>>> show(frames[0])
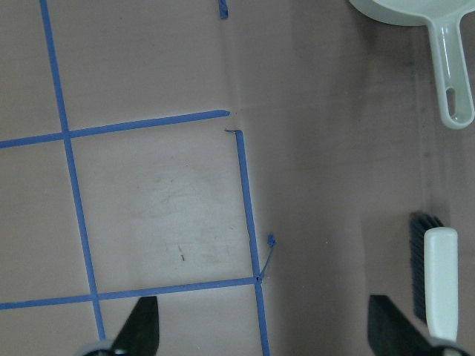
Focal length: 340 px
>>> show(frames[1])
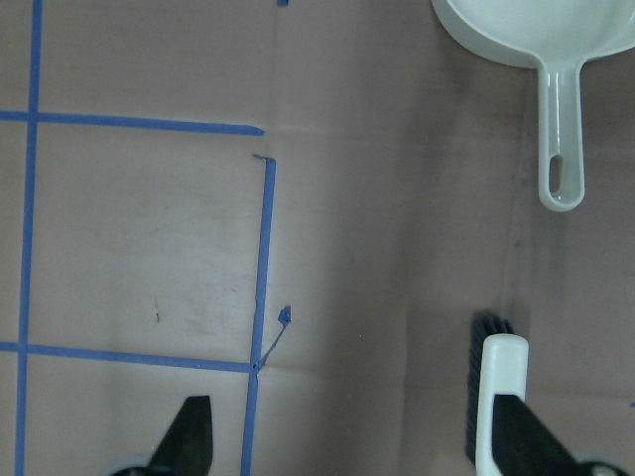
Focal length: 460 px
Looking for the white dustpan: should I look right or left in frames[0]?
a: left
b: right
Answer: b
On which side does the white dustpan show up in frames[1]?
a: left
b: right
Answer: b
